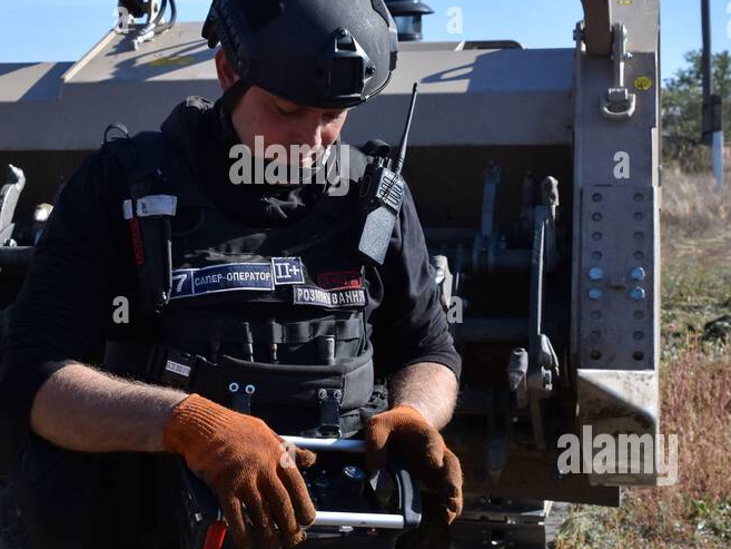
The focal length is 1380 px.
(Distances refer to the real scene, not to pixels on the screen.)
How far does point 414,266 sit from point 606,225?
1840 mm

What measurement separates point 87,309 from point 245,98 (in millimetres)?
491

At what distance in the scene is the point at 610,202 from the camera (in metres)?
4.51

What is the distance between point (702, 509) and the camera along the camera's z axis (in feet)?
20.7

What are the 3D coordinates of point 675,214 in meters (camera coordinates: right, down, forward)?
(5.01, -0.98, 22.62)

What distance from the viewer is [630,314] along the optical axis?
14.2ft

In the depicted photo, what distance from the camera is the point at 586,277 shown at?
173 inches

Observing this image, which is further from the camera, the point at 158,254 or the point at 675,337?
the point at 675,337

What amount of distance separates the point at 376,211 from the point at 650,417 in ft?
6.07

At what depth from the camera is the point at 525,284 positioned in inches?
193

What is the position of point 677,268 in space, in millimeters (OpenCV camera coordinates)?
(3595, -70, 16187)

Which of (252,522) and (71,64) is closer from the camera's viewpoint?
(252,522)

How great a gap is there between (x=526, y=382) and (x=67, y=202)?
2040 millimetres

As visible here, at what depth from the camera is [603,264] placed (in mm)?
4410

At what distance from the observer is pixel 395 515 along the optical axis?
7.51 feet

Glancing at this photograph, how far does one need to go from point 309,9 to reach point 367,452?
807 millimetres

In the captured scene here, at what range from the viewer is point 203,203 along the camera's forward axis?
2562 millimetres

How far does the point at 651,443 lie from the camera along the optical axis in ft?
14.0

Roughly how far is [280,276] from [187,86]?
108 inches

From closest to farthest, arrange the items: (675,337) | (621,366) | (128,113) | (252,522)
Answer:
(252,522)
(621,366)
(128,113)
(675,337)

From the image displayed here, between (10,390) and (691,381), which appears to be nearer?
(10,390)

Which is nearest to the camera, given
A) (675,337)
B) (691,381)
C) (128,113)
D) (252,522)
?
(252,522)

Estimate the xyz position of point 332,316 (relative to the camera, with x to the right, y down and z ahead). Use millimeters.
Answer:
(-63, 79, 2598)
